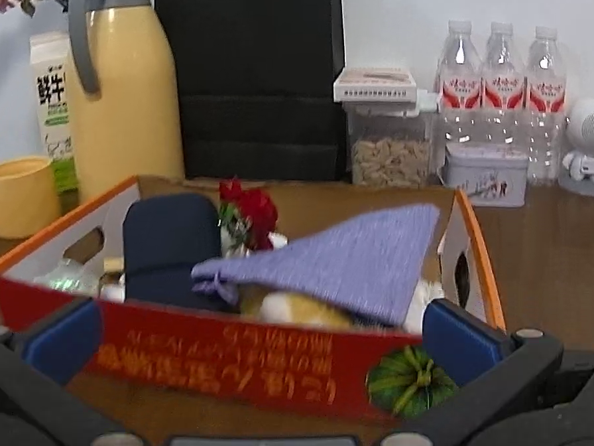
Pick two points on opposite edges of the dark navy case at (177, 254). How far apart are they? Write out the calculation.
True span ≈ 7.0 cm
Edges: (124, 258), (221, 251)
Span in the image = √((221 - 124)² + (258 - 251)²) = 97 px
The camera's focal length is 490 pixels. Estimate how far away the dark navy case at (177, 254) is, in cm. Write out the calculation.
Depth = focal length × true span / span in the image = 490 × 7.0 / 97 = 35.4 cm
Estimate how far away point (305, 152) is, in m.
0.626
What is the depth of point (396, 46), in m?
0.668
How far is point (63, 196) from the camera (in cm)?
66.3
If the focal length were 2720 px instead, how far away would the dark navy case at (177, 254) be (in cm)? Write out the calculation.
Depth = focal length × true span / span in the image = 2720 × 7.0 / 97 = 196.3 cm
